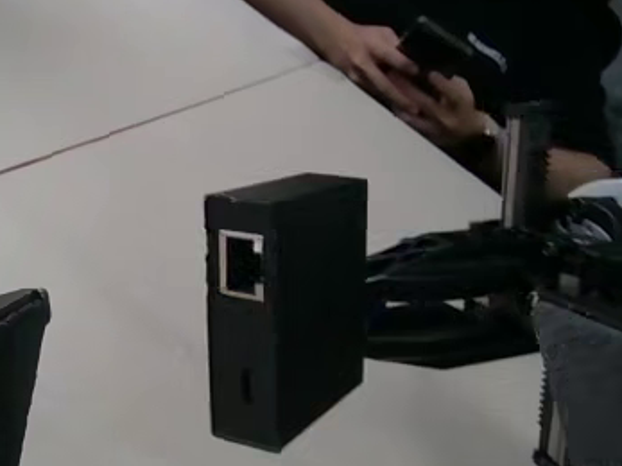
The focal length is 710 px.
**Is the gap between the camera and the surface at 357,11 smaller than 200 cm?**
yes

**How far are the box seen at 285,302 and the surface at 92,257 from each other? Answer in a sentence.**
It's about 14.5 cm.

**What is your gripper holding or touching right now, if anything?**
It's not clear that your own gripper is touching anything; the black box with a port seems to be held by the dark gripper reaching in from the right.

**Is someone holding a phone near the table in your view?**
Yes, a person at the top of the view is holding a dark phone.

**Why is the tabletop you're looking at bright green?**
It isn't green; it's whitish-grey.

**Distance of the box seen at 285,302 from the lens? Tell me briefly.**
Approximately 13.2 cm.

